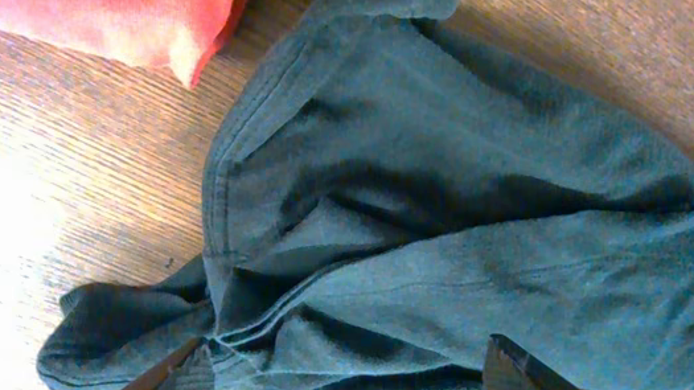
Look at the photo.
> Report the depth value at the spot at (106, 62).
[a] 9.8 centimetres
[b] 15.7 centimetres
b
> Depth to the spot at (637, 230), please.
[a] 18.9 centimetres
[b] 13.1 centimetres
a
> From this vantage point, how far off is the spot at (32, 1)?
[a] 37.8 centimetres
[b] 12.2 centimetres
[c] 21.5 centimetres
b
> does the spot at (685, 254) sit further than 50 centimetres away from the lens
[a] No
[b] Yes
a
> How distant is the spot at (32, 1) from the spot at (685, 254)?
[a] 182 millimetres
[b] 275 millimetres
b
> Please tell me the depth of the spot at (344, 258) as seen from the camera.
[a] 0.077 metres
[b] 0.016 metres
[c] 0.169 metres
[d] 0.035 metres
c
